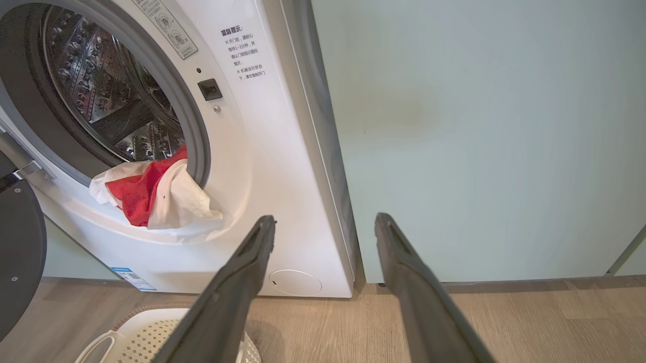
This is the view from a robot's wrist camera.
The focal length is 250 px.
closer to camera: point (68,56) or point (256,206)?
point (256,206)
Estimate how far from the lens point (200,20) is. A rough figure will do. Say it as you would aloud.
two hundred twenty millimetres
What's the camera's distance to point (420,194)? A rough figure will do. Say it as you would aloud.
three hundred twenty-six millimetres
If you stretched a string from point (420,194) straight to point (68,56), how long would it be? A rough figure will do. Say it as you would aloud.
six hundred ninety-nine millimetres
